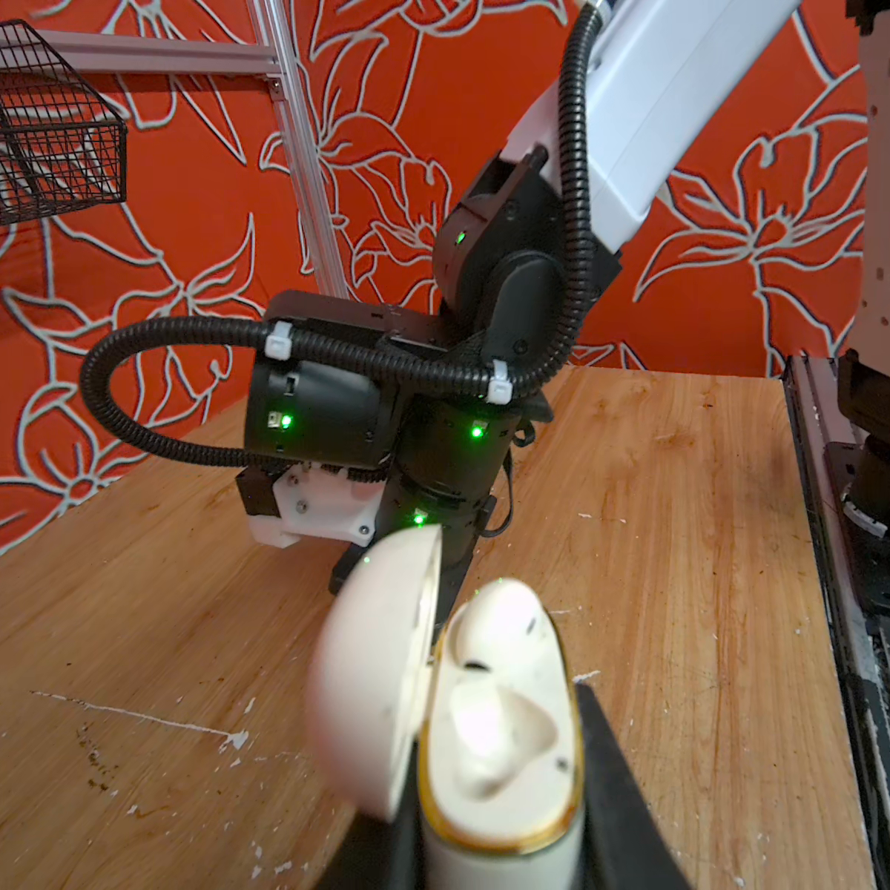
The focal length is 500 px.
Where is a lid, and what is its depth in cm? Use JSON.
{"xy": [368, 675], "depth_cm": 6.7}
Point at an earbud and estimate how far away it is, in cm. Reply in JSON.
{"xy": [517, 616], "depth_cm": 7.8}
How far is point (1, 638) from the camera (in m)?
0.392
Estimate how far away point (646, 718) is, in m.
0.296
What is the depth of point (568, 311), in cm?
21.1
